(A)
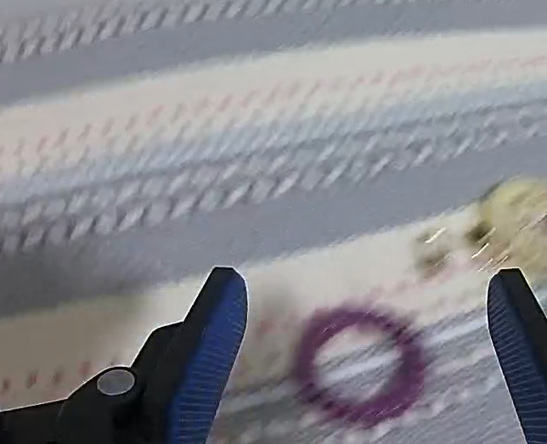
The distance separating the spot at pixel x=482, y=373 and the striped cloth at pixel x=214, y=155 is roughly 16.2 centimetres.
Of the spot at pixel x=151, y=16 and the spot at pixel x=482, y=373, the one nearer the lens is the spot at pixel x=482, y=373.
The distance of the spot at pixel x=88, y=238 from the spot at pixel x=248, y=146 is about 9.2 centimetres.
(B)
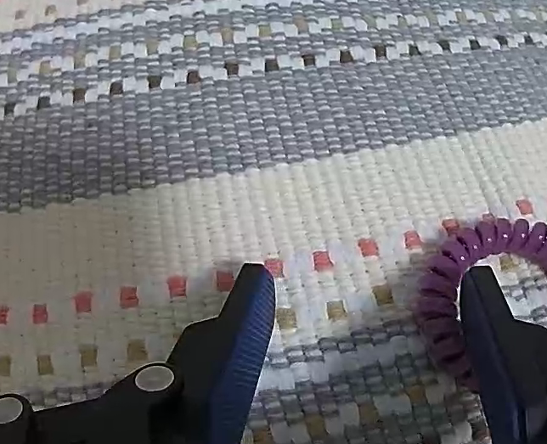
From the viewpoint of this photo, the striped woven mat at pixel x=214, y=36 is 16.6 centimetres away.
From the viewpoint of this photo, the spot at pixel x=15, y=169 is 14.4 centimetres away.
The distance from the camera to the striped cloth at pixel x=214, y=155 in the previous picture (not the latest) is 26.1 centimetres.
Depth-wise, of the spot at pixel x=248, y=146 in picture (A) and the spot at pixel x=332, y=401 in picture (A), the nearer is the spot at pixel x=332, y=401 in picture (A).
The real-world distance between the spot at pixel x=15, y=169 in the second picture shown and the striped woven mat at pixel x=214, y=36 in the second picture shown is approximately 7.8 centimetres.
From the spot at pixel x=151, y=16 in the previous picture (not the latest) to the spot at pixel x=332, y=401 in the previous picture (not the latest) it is 23.6 centimetres.
